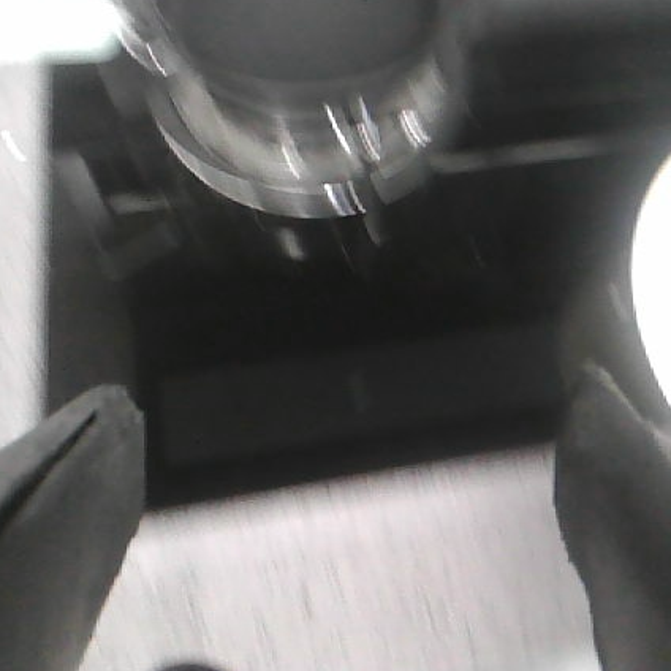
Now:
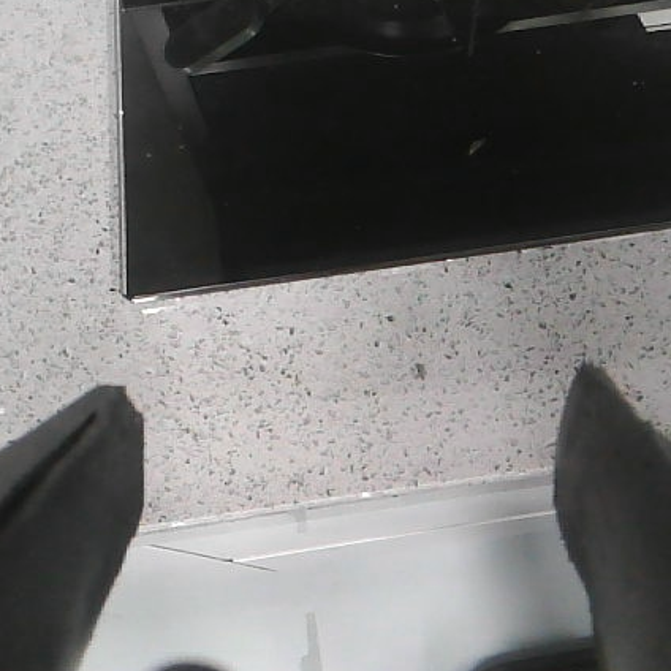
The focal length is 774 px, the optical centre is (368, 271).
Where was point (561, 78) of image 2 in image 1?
[439, 327]
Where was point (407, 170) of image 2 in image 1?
[305, 415]
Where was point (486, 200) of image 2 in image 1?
[374, 444]
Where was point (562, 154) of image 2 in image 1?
[439, 400]
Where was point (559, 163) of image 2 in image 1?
[437, 409]
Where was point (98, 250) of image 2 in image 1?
hidden
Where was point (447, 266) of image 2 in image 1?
[339, 508]
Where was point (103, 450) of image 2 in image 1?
on the gripper
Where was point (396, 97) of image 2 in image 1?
[297, 343]
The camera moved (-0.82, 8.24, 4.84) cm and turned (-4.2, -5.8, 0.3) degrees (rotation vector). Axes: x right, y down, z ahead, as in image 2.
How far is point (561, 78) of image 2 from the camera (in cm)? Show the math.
Same point in image 1: (439, 327)
Lens distortion: small
With the camera's turn undone = (439, 327) rotated by (4.2, 5.8, -0.3) degrees = (519, 270)
Parallax in y = 270 - 78 = 192 px
Pixels from centre = 270 - 271 = -1 px
Depth = (focal length * move down - pixels from centre * move ahead) / parallax = (774 * 8.24 - (-1) * 4.84) / 192 = (6377.76 - (-4.84)) / 192 = 6382.6 / 192 = 33.2 cm
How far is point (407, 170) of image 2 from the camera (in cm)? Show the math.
Same point in image 1: (305, 415)
Lens distortion: small
With the camera's turn undone = (305, 415) rotated by (4.2, 5.8, -0.3) degrees = (384, 357)
Parallax in y = 357 - 170 = 187 px
Pixels from centre = 357 - 271 = 86 px
Depth = (focal length * move down - pixels from centre * move ahead) / parallax = (774 * 8.24 - 86 * 4.84) / 187 = (6377.76 - 416.24) / 187 = 5961.52 / 187 = 31.9 cm
